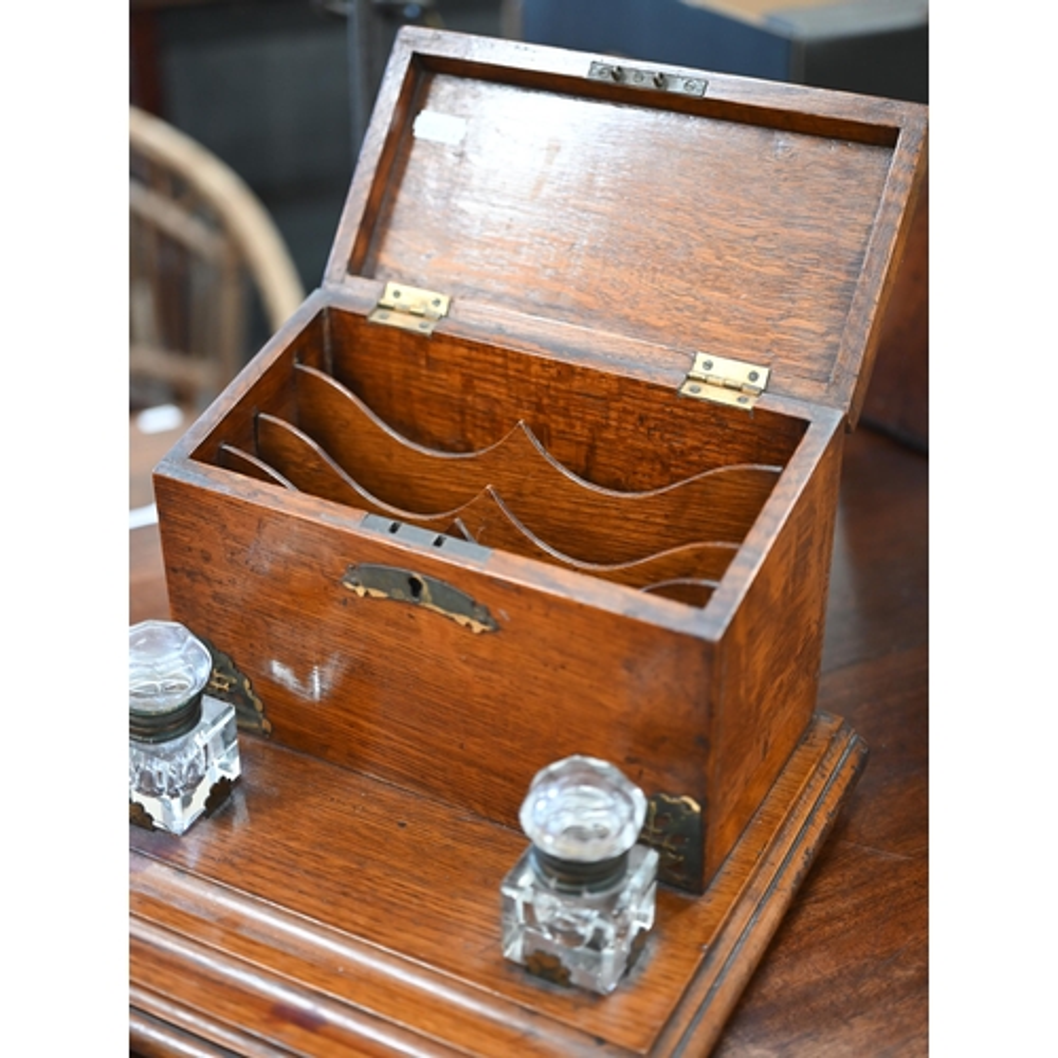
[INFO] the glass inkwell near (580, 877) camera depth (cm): 81.4
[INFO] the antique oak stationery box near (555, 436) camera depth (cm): 97.4
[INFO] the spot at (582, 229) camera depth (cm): 97.7
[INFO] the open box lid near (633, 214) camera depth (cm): 97.1
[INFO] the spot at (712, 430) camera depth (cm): 93.7
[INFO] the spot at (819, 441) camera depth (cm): 89.2
